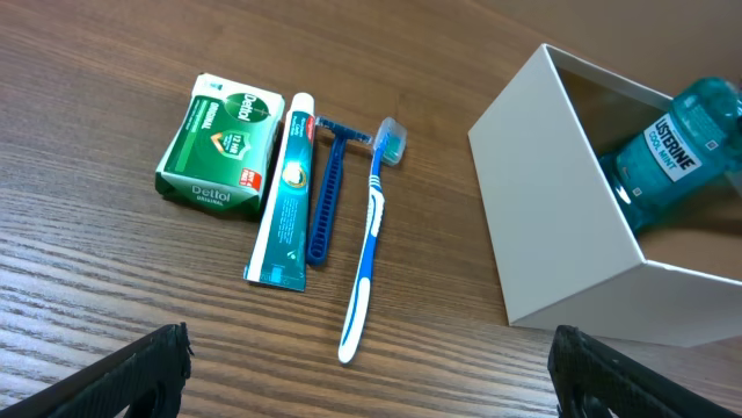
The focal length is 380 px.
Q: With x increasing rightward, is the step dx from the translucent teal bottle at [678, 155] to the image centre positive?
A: No
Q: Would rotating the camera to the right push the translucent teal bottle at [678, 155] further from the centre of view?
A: No
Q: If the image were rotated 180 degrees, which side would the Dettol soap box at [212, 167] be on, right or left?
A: Right
